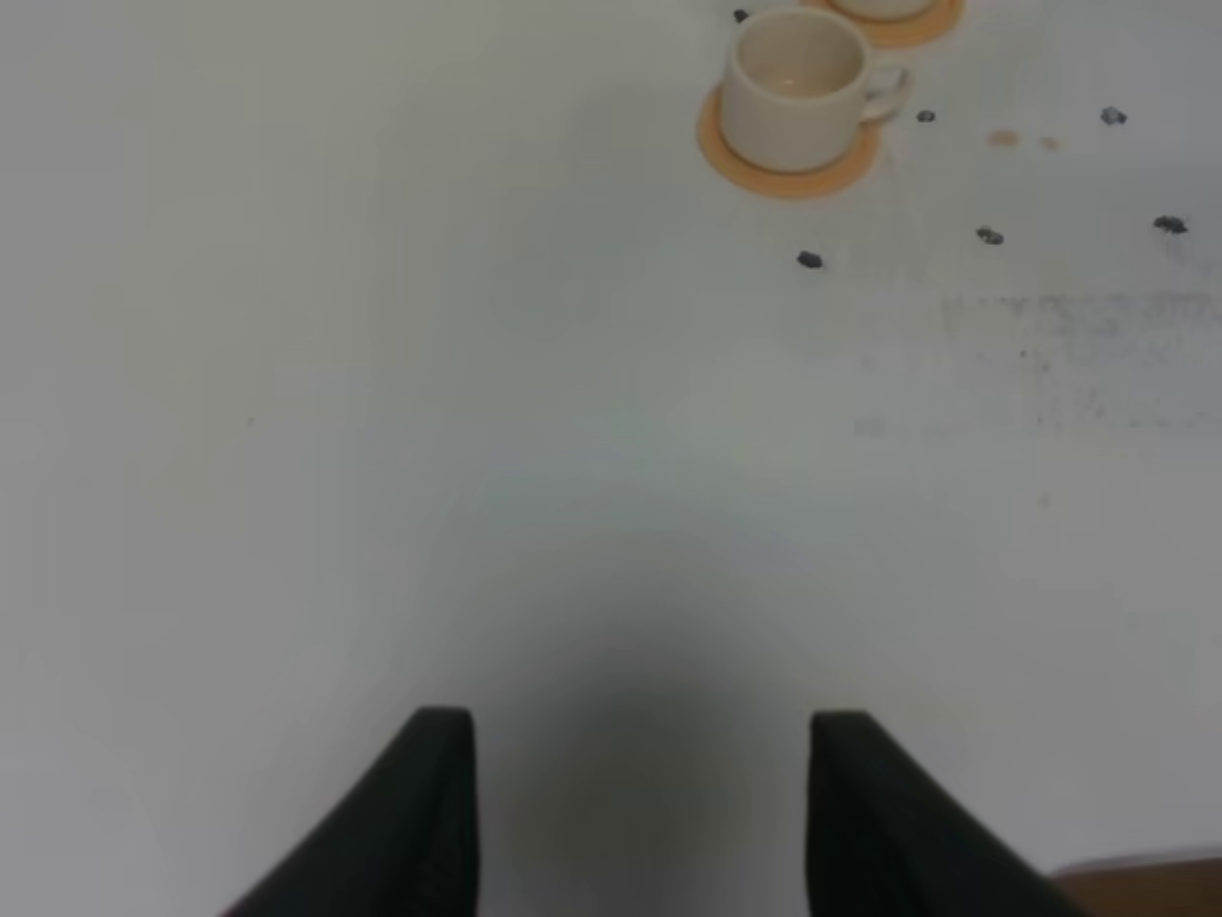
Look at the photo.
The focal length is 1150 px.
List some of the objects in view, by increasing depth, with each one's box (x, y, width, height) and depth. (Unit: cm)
round orange coaster: [697, 86, 183, 115], 47.5 cm
white cup: [720, 8, 193, 164], 48.2 cm

